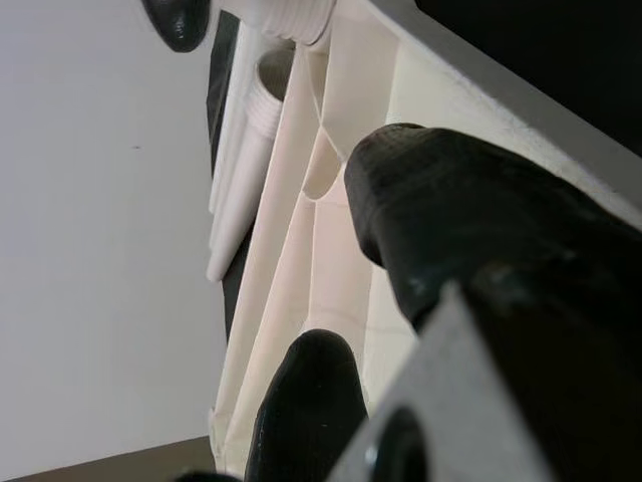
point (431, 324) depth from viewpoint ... 3.1 in
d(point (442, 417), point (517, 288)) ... 1.0 in
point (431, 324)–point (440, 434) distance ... 0.8 in
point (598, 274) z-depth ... 3.0 in
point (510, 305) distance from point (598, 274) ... 0.8 in
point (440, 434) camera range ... 2.8 in
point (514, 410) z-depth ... 2.4 in
